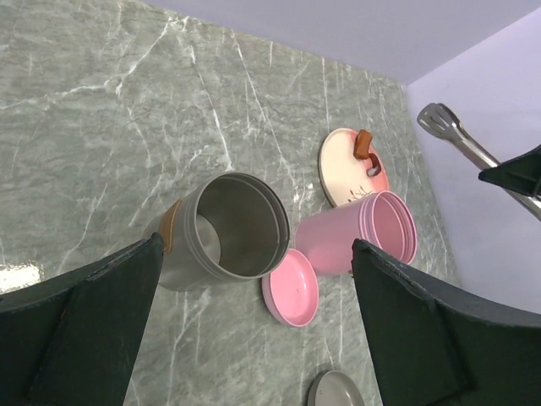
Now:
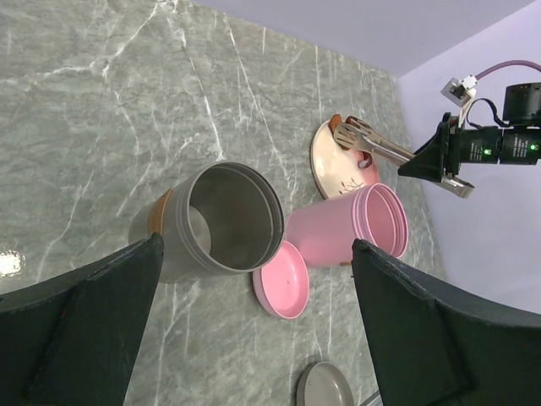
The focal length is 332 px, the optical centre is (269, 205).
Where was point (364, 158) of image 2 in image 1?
[373, 166]
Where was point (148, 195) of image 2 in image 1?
[159, 206]
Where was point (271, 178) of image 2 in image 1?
[280, 187]
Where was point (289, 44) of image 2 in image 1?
[296, 56]
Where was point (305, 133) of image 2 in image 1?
[313, 142]
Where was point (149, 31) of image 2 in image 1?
[159, 50]
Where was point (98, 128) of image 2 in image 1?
[112, 143]
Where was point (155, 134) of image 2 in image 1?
[165, 147]
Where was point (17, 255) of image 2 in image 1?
[36, 265]
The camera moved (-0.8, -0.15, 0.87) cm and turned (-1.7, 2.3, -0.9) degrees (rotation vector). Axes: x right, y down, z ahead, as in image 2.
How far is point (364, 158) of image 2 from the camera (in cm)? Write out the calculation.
In image 1: (373, 166)
Lens distortion: small
Corrected for the turn = (373, 166) rotated by (1.7, -2.3, 0.9) degrees = (360, 158)
Disparity in x = 360 − 364 = -4 px, too small to triangulate
Depth by eye ≈ 72.1 cm
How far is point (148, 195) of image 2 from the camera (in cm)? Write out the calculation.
In image 1: (159, 206)
Lens distortion: small
Corrected for the turn = (159, 206) rotated by (1.7, -2.3, 0.9) degrees = (144, 194)
Disparity in x = 144 − 148 = -4 px, too small to triangulate
Depth by eye ≈ 41.0 cm
